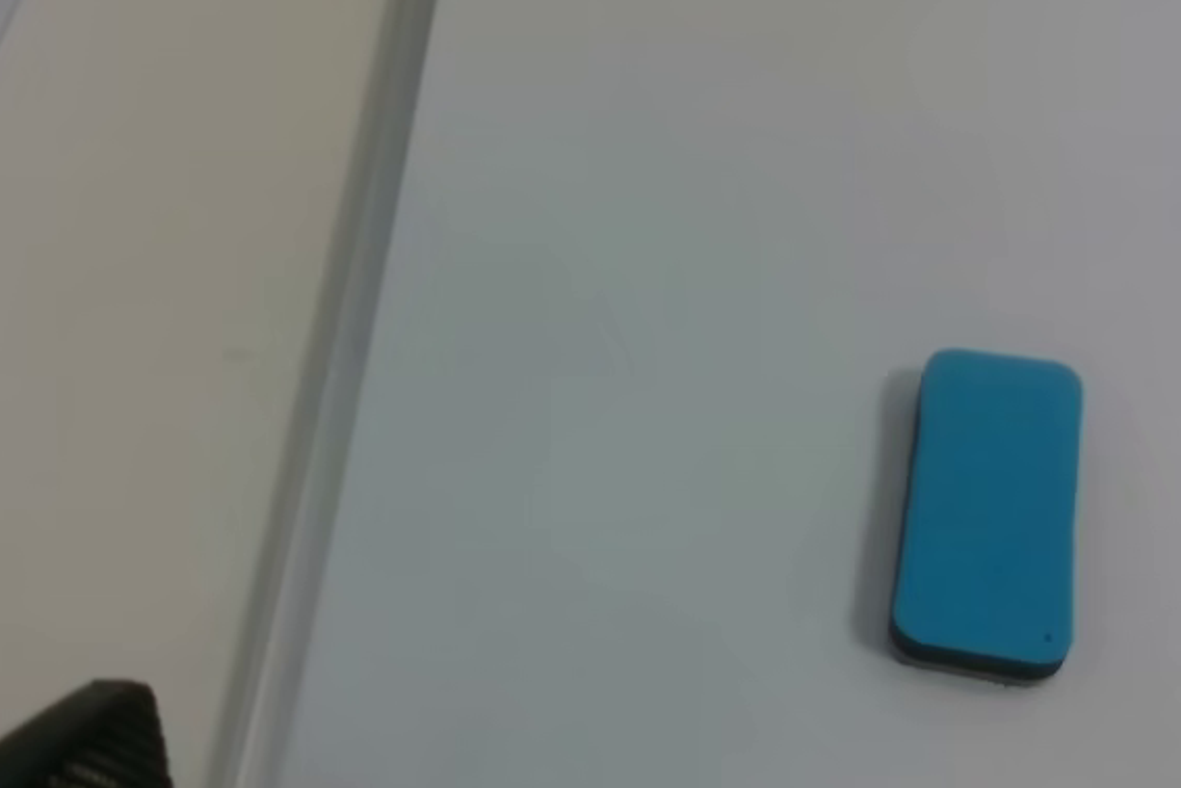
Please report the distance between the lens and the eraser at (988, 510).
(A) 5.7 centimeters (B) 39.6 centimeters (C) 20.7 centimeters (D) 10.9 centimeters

B

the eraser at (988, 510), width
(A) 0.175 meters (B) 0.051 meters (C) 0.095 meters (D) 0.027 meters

B

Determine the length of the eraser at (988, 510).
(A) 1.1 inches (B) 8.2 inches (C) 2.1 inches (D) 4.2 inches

D

